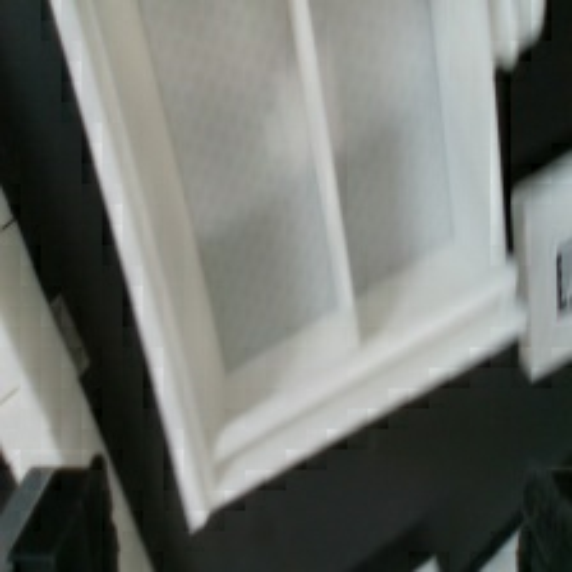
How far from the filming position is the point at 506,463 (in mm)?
232

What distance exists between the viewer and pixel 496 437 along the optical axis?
229 mm

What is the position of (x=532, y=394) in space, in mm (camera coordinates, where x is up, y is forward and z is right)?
(-35, 224, 134)

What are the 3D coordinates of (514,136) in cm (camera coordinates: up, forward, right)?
(3.9, 19.6, 10.9)

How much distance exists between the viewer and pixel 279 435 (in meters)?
0.167

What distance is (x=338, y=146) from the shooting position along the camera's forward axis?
0.625ft

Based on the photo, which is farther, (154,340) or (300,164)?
(300,164)

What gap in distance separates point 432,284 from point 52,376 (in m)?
0.188

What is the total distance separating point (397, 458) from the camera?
227mm

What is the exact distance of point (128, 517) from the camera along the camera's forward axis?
22.0cm

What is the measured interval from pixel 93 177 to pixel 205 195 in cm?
5.1

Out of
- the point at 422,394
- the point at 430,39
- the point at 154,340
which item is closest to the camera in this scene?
the point at 154,340

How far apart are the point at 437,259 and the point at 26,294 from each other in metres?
0.198

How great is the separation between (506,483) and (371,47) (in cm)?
16.3

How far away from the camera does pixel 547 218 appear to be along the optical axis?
197 millimetres

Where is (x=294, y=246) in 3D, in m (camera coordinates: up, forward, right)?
(0.010, 0.199, 0.002)

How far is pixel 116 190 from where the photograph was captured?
13.6 cm

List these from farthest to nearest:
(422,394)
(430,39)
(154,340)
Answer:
(422,394) → (430,39) → (154,340)

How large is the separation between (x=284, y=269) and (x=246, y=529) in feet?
0.295

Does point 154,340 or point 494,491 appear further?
point 494,491

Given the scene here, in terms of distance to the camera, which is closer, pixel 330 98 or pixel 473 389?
pixel 330 98

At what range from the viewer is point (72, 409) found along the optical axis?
19.9 cm

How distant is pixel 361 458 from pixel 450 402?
52 millimetres
